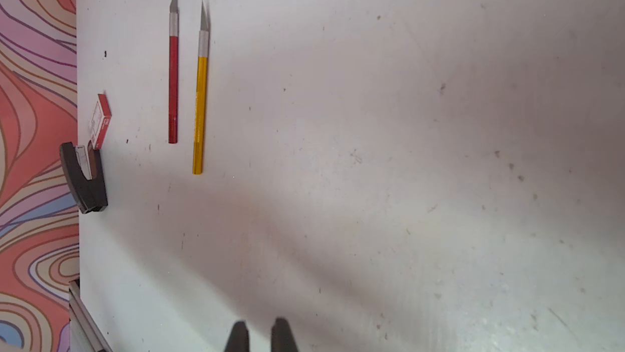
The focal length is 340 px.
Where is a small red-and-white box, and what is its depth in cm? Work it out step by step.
Location: (101, 110)
Edges: (92, 146), (106, 97)
Size in the image = sqrt((106 - 92)^2 + (146 - 97)^2) = 51 px
Real size: about 7.3 cm
Distance from the camera = focal length * real size / size in the image = 340 * 7.3 / 51 = 48.7 cm
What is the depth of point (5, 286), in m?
0.601
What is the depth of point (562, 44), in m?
0.121
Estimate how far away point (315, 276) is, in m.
0.208
